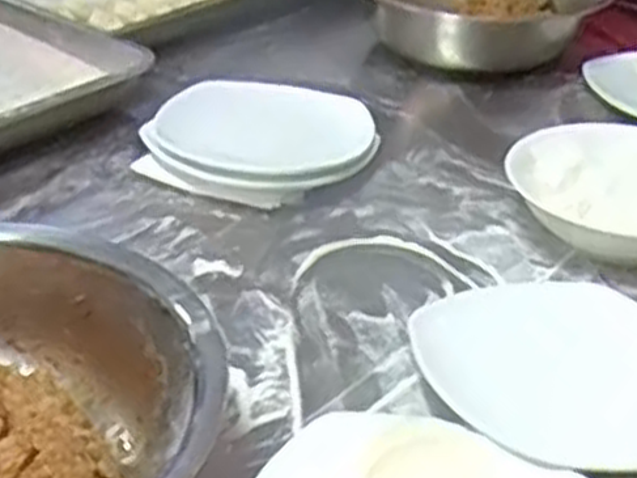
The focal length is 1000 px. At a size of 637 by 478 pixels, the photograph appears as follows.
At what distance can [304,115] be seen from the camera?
0.875 m

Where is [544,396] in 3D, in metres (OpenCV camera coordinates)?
(0.127, 0.088, 0.564)

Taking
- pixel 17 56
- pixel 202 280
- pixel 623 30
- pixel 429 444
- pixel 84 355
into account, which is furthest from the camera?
pixel 623 30

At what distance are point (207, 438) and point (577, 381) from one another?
234mm

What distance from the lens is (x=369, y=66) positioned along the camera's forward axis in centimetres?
113.2

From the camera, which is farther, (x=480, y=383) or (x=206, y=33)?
(x=206, y=33)

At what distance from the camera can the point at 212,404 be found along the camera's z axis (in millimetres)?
479

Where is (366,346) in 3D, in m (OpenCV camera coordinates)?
(0.032, 0.070, 0.653)

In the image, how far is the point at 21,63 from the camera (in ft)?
3.335

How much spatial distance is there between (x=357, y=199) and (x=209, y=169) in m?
0.129

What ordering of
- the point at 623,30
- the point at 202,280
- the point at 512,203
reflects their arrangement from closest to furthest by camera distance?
the point at 202,280 → the point at 512,203 → the point at 623,30

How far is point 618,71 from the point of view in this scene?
1.044m

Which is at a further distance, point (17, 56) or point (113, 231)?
point (17, 56)

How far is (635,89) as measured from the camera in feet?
3.320

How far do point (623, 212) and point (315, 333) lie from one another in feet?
0.864

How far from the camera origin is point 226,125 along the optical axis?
870mm

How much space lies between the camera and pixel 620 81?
3.375 ft

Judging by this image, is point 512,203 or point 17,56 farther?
point 17,56

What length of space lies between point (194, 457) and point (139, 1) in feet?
2.717

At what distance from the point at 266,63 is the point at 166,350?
1.975ft

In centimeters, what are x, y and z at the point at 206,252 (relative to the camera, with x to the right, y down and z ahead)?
(-8.4, 1.0, 74.6)

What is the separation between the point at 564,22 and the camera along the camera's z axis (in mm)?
1029

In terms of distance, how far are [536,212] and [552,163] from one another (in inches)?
2.07
